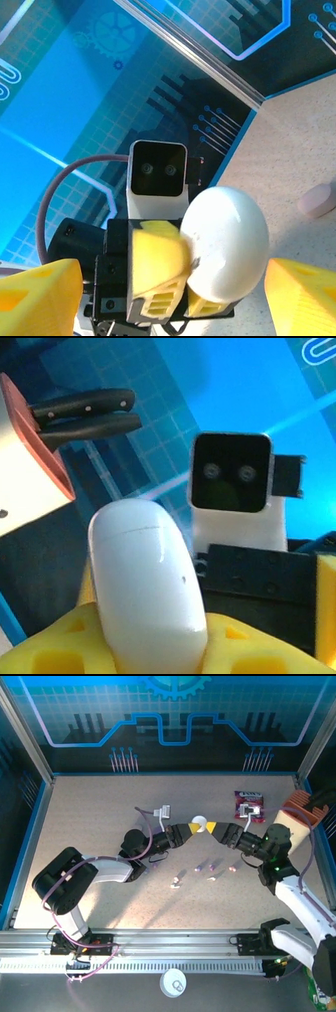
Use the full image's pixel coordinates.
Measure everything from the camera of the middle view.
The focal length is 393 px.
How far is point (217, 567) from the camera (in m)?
0.195
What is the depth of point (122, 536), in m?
0.077
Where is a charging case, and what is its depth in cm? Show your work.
Location: (141, 596)
Edges: (101, 621), (201, 596)
Apparent span = sqrt((201 - 101)^2 + (621 - 596)^2) = 103 px
Real span ≈ 1.9 cm
Distance from the camera = focal length * real span / apparent span = 393 * 1.9 / 103 = 7.2 cm
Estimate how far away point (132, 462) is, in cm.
63.5
